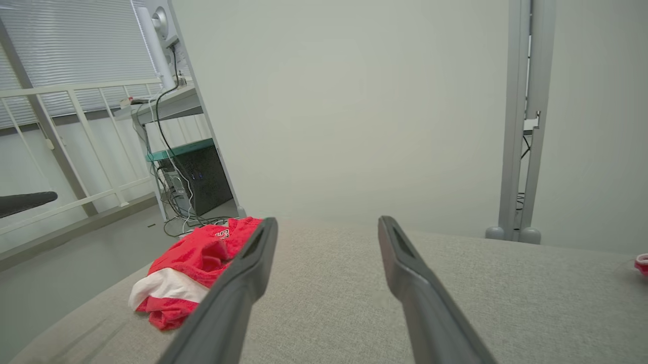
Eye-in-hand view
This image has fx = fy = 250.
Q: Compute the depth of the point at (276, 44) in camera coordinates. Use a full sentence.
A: From the lens, the point at (276, 44) is about 0.721 meters away.
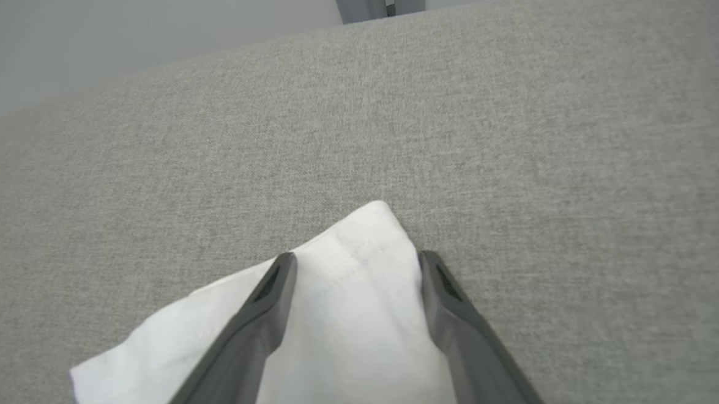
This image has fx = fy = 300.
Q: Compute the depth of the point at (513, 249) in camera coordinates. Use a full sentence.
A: From the lens, the point at (513, 249) is about 0.115 meters away.
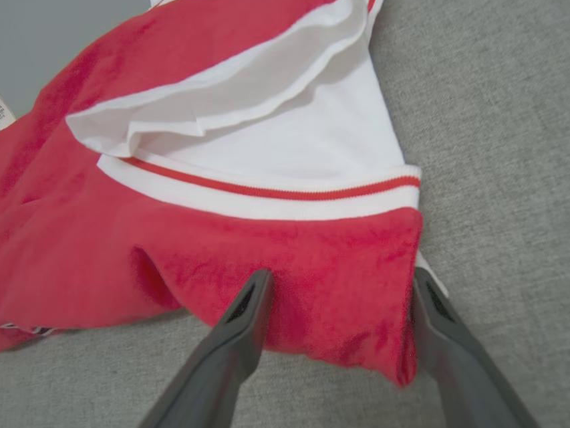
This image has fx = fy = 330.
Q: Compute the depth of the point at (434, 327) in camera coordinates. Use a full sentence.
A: From the lens, the point at (434, 327) is about 0.073 meters away.
